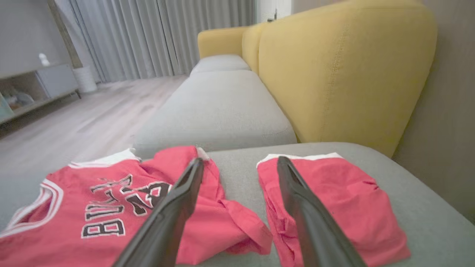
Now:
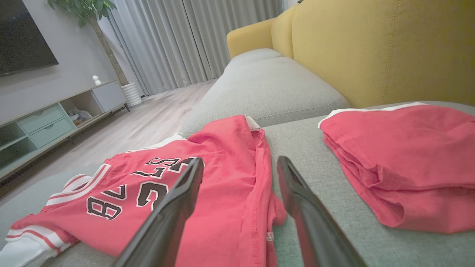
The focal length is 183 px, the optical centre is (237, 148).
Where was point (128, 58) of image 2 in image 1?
[84, 38]
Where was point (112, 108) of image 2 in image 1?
[60, 93]
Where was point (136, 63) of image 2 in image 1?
[94, 45]
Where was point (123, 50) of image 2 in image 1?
[80, 29]
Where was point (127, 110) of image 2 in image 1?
[78, 97]
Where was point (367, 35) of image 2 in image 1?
[313, 78]
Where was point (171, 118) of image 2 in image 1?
[128, 114]
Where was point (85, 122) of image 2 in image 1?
[24, 107]
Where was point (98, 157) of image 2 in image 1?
[38, 151]
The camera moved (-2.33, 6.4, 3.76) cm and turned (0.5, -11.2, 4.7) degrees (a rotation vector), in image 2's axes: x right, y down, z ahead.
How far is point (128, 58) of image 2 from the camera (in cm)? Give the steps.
Same point in image 1: (84, 38)
Lens distortion: too large to triangulate
Depth by eye ≈ 334.9 cm
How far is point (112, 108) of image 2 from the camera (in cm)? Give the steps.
Same point in image 1: (60, 93)
Lens distortion: too large to triangulate
Depth by eye ≈ 244.6 cm
